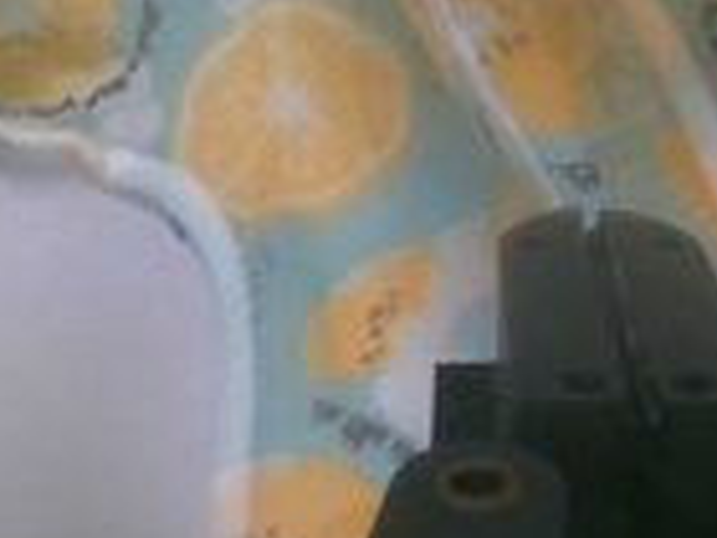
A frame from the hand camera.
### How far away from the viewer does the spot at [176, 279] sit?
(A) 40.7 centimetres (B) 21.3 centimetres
(B) 21.3 centimetres

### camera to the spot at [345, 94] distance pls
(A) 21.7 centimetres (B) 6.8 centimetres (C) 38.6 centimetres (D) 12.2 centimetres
(A) 21.7 centimetres

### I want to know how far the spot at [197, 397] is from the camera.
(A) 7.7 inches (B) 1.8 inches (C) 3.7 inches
(A) 7.7 inches

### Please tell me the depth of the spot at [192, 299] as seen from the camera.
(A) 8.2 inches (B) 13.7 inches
(A) 8.2 inches

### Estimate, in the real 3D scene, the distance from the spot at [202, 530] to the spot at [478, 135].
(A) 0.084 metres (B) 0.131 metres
(A) 0.084 metres

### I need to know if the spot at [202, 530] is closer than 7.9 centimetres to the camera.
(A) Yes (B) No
(B) No

